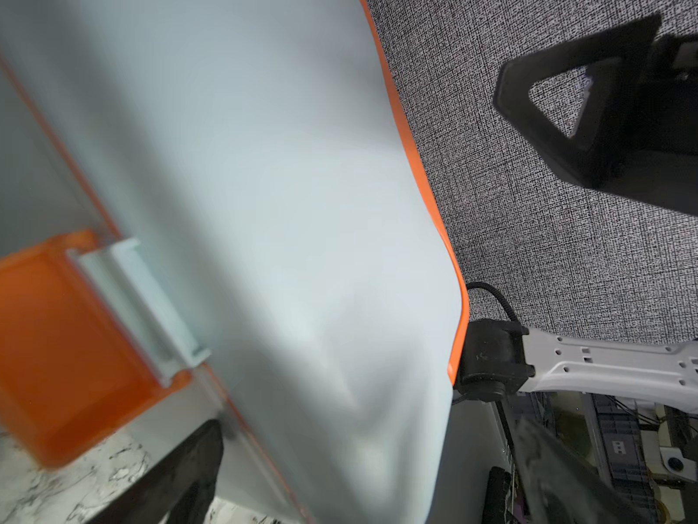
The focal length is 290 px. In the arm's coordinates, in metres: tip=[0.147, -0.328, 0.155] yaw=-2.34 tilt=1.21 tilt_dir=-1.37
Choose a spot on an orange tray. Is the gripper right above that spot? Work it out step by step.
Orange tray: pixel (29, 326)
Where the gripper would land: (363, 432)
Gap right in the picture ≈ -0.078 m
Gap up in the picture ≈ 0.022 m
Picture right, in the arm's axes = (cos(yaw), sin(yaw)) = (cos(-2.34), sin(-2.34)) = (-0.696, -0.718)
Picture up, in the arm's axes = (-sin(yaw), cos(yaw)) = (0.718, -0.696)
Move = gap right × picture right + gap up × picture up = -0.078 × (-0.696, -0.718) + 0.022 × (0.718, -0.696) = (0.070, 0.041) m
Goal = tip + move = (0.147, -0.328) + (0.070, 0.041) = (0.217, -0.287) m
Distance to move = √(0.070² + 0.041²) = 0.081 m
Lined up (within 0.02 m)? 0.081 ≥ 0.02, so no
